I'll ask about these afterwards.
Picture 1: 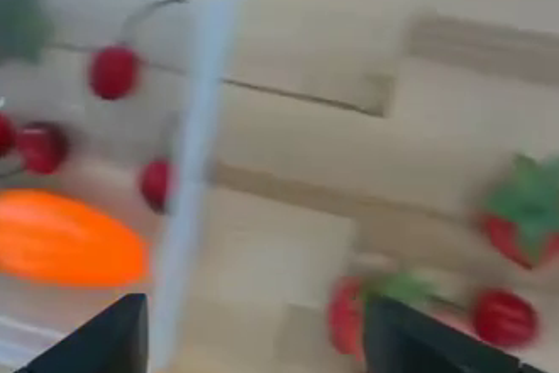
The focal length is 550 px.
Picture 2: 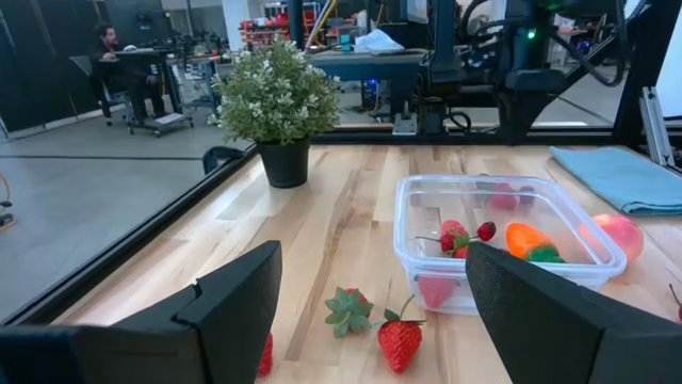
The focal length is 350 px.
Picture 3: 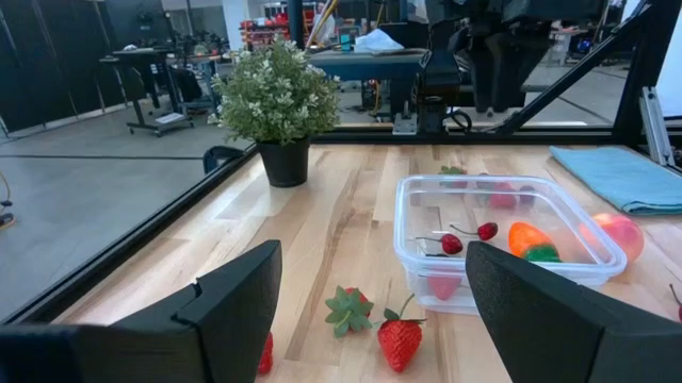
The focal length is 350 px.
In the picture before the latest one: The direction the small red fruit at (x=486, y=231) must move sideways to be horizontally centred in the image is left.
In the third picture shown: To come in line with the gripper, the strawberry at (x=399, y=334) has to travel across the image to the left.
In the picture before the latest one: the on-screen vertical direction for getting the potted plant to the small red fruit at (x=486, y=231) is down
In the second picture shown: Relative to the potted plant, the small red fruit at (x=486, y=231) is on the right in the image.
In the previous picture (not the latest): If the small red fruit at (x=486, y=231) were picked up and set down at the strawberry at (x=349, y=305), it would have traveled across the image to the left.
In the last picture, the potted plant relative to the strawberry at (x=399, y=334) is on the left.
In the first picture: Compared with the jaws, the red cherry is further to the right in the image.
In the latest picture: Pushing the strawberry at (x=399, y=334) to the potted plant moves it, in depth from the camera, farther
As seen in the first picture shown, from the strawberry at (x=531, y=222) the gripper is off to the left.
